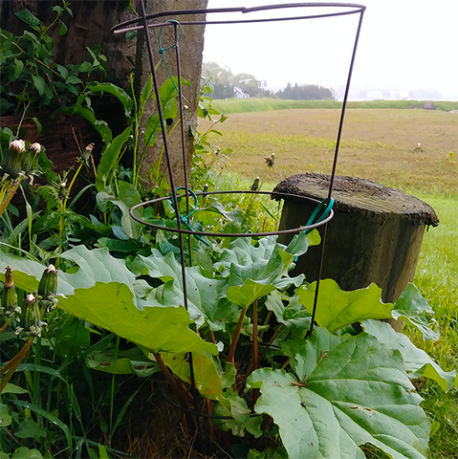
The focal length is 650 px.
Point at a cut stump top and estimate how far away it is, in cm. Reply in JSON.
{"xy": [359, 197], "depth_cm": 141.2}
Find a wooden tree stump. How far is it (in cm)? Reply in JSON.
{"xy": [360, 232], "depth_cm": 133.2}
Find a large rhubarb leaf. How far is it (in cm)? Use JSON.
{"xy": [135, 320], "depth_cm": 89.8}
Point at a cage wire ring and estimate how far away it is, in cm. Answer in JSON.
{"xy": [236, 234], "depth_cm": 89.1}
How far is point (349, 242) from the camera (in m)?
1.339
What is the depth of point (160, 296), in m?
0.997
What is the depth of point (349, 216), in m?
1.330
